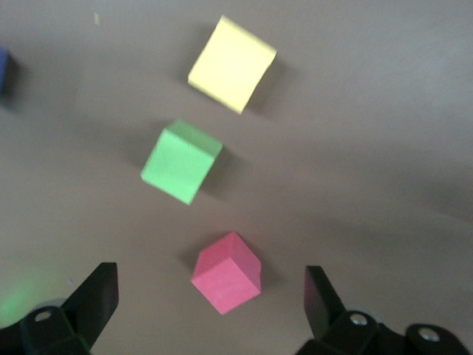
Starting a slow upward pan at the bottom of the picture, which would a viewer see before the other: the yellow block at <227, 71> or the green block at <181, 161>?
The green block

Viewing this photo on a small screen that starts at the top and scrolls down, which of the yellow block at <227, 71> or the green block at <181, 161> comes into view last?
The green block

